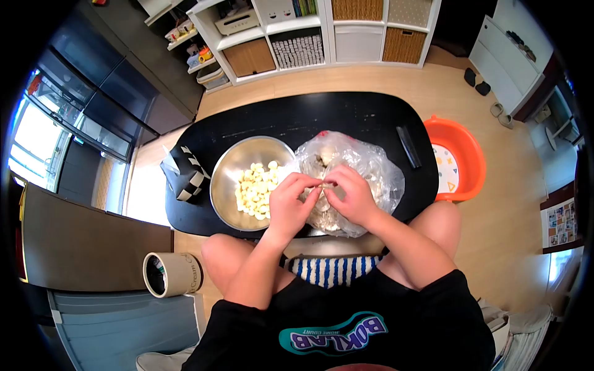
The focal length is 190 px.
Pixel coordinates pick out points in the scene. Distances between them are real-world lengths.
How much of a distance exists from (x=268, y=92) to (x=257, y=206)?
41.08 inches

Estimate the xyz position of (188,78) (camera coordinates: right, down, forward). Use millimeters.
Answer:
(-822, -851, 1045)

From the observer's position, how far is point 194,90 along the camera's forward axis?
1.159m

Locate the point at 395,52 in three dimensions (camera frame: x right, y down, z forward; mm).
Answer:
(705, -1027, 979)

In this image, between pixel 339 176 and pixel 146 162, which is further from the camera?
pixel 146 162

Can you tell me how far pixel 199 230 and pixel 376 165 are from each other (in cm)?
56.4

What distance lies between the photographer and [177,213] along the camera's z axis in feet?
1.887

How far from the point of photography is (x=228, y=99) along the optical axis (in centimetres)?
127.6

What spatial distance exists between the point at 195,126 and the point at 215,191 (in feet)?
1.222

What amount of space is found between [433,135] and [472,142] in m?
0.200

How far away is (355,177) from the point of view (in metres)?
0.337

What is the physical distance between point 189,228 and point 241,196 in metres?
0.236

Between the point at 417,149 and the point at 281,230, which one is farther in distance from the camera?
the point at 417,149

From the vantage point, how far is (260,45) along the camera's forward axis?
0.969 meters

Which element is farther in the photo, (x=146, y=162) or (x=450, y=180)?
(x=146, y=162)

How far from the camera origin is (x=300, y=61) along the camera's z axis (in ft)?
3.643

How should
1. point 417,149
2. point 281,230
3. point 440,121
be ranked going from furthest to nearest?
point 440,121
point 417,149
point 281,230

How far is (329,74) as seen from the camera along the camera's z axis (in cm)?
115.1

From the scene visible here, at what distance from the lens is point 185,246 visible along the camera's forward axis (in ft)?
3.318

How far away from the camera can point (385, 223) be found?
0.330 m

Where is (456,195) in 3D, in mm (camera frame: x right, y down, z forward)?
(605, 13, 545)

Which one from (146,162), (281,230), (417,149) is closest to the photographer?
(281,230)

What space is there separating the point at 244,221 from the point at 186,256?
0.623 meters
